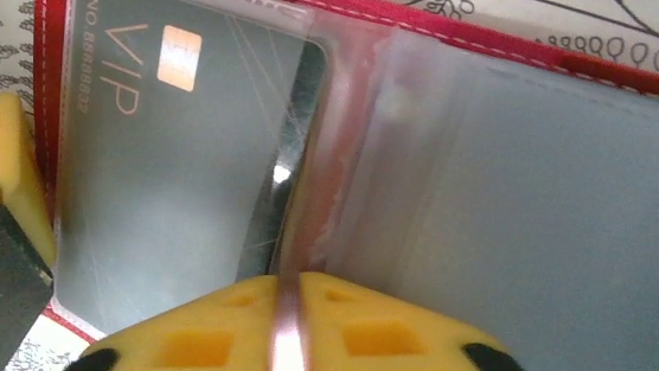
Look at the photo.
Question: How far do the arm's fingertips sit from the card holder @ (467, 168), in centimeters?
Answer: 4.3

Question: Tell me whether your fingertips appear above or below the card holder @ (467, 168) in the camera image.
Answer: below

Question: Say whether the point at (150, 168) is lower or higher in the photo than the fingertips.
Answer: higher

